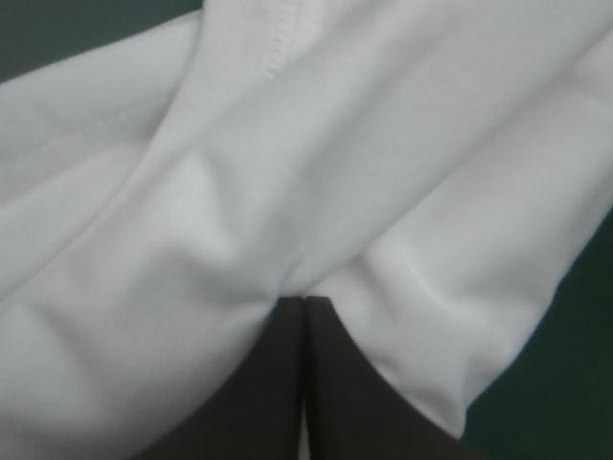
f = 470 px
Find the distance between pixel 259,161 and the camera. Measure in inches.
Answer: 4.4 inches
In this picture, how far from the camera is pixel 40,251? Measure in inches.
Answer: 4.1 inches
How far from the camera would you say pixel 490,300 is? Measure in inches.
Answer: 5.5 inches
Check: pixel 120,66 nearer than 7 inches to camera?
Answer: yes
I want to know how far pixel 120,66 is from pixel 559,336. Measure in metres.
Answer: 0.164 metres
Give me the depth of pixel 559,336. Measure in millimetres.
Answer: 168 millimetres
